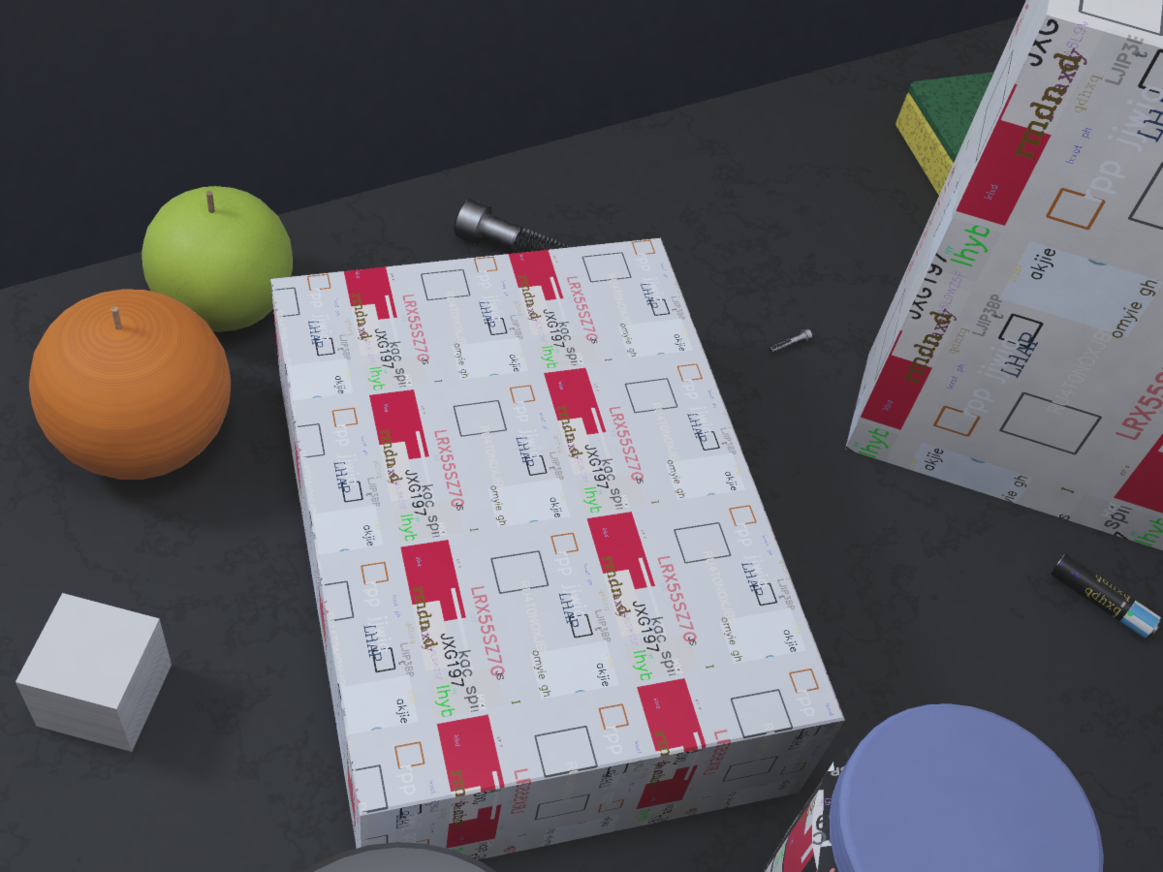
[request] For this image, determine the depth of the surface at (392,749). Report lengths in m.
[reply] 0.429 m
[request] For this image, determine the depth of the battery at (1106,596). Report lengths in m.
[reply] 0.560 m
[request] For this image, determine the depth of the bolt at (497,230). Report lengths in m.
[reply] 0.633 m
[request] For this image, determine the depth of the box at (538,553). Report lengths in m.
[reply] 0.477 m
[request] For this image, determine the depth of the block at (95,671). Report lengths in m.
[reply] 0.464 m
